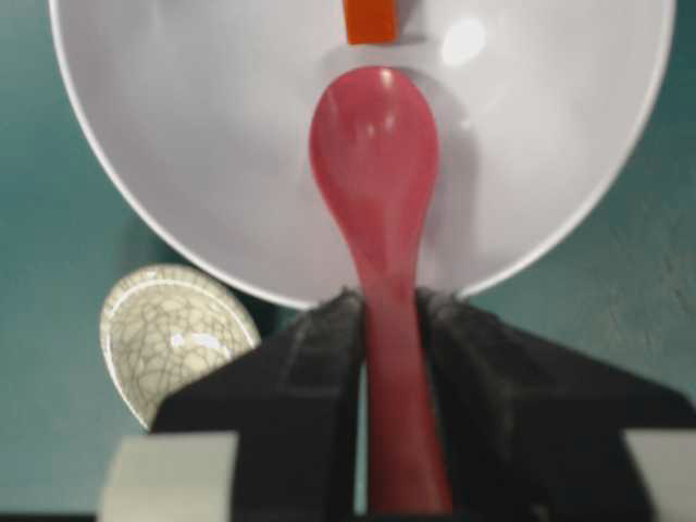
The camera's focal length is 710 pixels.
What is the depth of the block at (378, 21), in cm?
21.0
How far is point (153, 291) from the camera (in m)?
0.260
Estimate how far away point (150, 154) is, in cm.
20.4
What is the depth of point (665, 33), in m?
0.163
